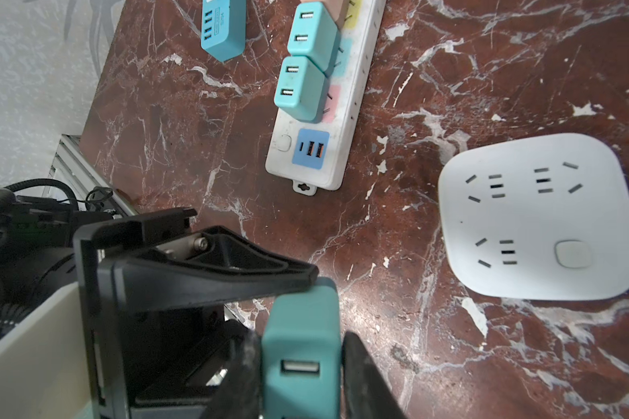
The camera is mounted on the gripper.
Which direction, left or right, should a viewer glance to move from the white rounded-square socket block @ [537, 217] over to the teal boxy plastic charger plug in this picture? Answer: left
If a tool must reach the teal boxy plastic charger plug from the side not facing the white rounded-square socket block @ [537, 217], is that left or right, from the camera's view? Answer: left
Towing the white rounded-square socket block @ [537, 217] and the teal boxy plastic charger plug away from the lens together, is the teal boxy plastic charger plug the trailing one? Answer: yes
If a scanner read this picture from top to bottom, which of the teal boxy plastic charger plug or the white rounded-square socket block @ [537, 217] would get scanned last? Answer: the teal boxy plastic charger plug
